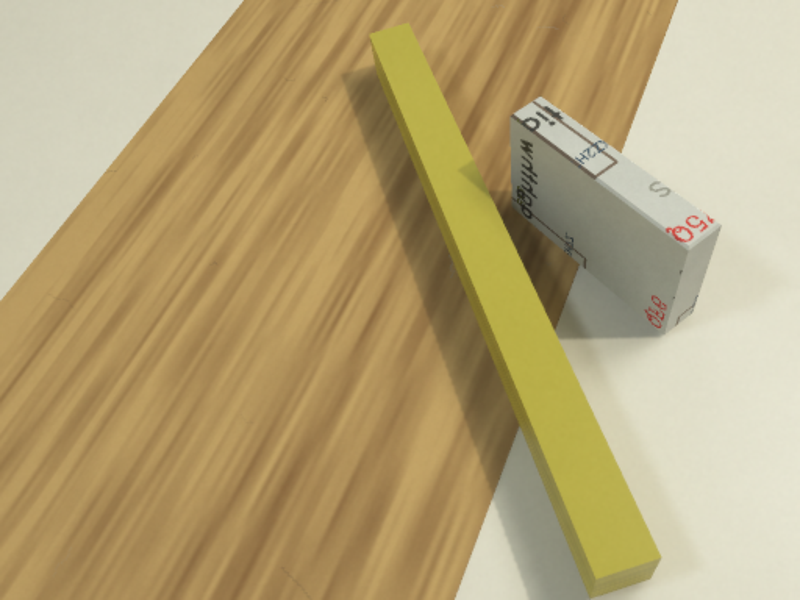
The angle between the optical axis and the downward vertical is 35 deg.
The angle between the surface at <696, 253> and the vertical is 1 deg.
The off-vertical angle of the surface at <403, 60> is 90 deg.
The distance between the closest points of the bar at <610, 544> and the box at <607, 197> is 11 mm.
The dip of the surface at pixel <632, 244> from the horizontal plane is 90 deg.
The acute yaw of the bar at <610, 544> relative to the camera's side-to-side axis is 74 deg.
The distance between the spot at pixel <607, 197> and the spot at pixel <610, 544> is 98 mm.
